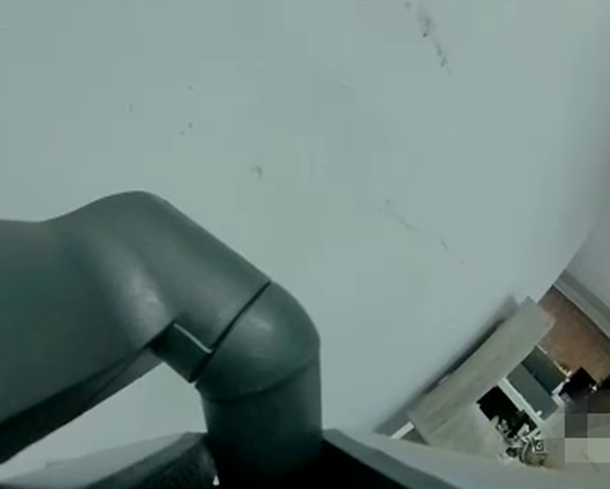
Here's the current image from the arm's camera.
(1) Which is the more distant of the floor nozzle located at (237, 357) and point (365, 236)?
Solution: Of the floor nozzle located at (237, 357) and point (365, 236), the more distant from the viewpoint is point (365, 236).
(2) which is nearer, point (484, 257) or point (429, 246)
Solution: Of point (484, 257) and point (429, 246), the camera is closer to point (429, 246).
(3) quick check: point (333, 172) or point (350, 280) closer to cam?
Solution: Between point (333, 172) and point (350, 280), the lens is nearest to point (333, 172).
